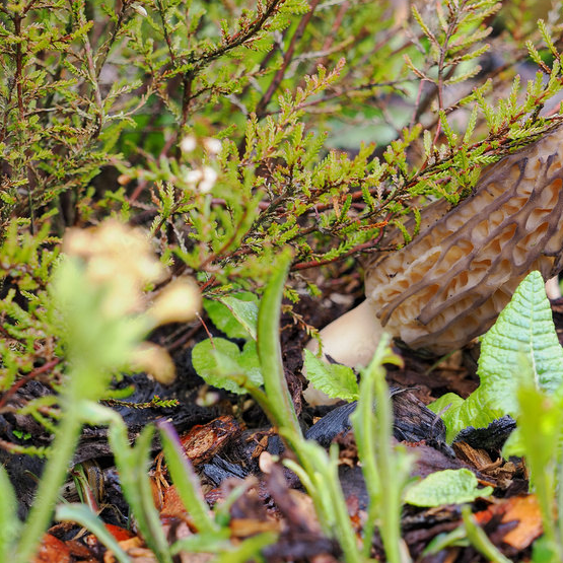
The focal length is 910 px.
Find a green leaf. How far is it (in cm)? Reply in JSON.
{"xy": [506, 357], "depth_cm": 22.6}
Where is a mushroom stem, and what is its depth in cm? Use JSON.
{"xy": [346, 344], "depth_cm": 27.1}
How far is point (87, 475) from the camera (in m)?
0.24
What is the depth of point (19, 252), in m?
0.20
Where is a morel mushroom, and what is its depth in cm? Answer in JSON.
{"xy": [482, 248], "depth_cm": 25.0}
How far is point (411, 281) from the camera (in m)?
0.26
